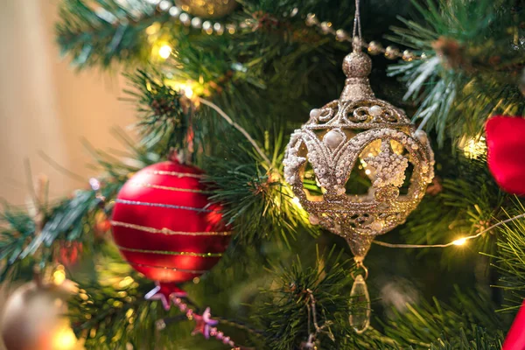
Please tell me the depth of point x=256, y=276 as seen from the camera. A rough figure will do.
55 cm or so.

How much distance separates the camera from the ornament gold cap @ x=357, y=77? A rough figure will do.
Around 39 cm.

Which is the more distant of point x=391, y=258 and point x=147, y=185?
My answer is point x=391, y=258.

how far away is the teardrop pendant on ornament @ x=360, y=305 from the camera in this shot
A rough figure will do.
It's 40 cm away.

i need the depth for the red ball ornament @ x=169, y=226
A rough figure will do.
It's about 42 cm away.

